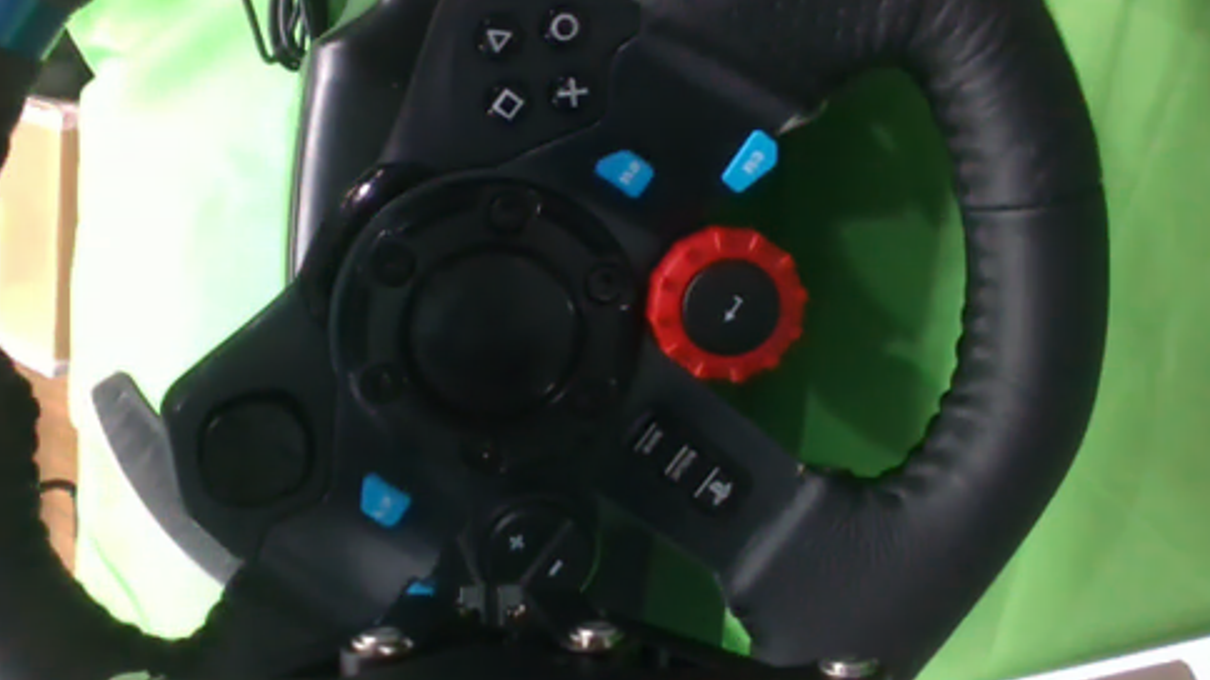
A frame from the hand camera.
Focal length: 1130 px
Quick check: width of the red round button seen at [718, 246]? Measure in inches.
about 1.4 in

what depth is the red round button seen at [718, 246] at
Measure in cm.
about 25.5 cm

